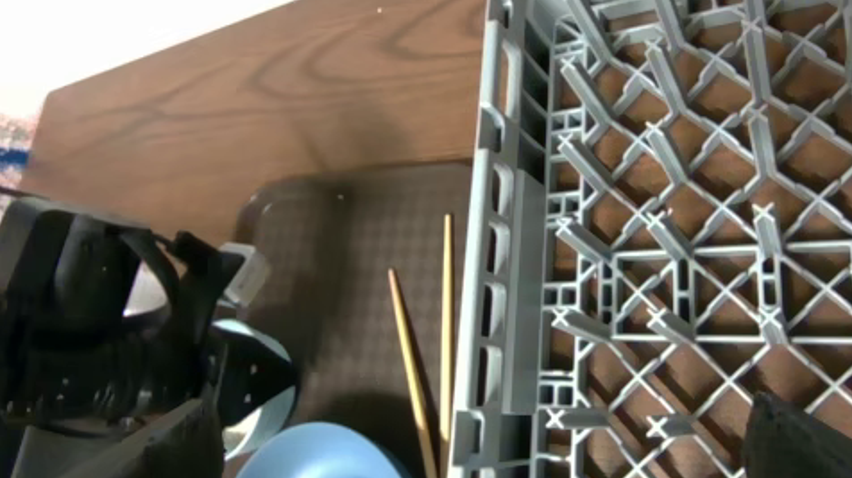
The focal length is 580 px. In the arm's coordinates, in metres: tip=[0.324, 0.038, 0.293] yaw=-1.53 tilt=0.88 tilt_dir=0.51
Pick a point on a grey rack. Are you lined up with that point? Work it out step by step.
Grey rack: pixel (643, 22)
Where the gripper would land if it went straight down: (728, 438)
Offset right in the picture ≈ -0.026 m
Offset up in the picture ≈ 0.298 m
Picture right, in the arm's axes = (cos(yaw), sin(yaw)) = (cos(-1.53), sin(-1.53)) = (0.041, -0.999)
Picture up, in the arm's axes = (-sin(yaw), cos(yaw)) = (0.999, 0.041)
Move = offset right × picture right + offset up × picture up = -0.026 × (0.041, -0.999) + 0.298 × (0.999, 0.041) = (0.297, 0.038) m
Target = tip + move = (0.324, 0.038) + (0.297, 0.038) = (0.621, 0.076) m
Distance to move = √(0.297² + 0.038²) = 0.299 m
Lined up (within 0.02 m)? 0.299 ≥ 0.02, so no
